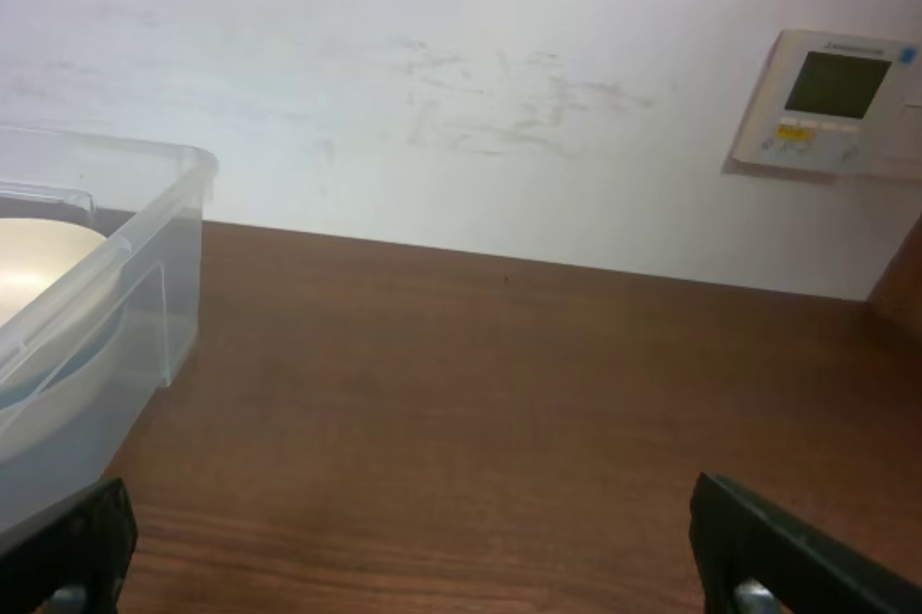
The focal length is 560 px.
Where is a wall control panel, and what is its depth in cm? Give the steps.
Location: (832, 99)
Endpoints: (756, 93), (898, 112)
Size in pixels = sqrt((898 - 756)^2 + (112 - 93)^2) = 143 px
True size: about 13.6 cm
Distance from the camera = focal length * true size / size in pixels = 560 * 13.6 / 143 = 53.3 cm
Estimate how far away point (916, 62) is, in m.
0.497
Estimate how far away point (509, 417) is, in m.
0.382
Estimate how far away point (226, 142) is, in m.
0.577
